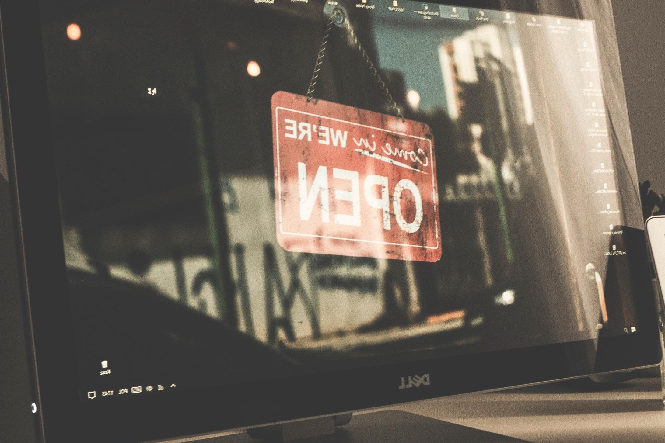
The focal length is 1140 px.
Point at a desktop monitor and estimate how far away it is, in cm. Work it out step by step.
Pixel: (306, 188)
Edges: (9, 137), (643, 243)
Span in pixels = √((643 − 9)² + (243 − 137)²) = 643 px
Physical span ≈ 55.6 cm
Depth = focal length × physical span ÷ span in pixels = 1140 × 55.6 ÷ 643 = 98.6 cm
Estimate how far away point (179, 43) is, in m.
0.94
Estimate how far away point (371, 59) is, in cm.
104.7
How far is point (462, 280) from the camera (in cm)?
108.1
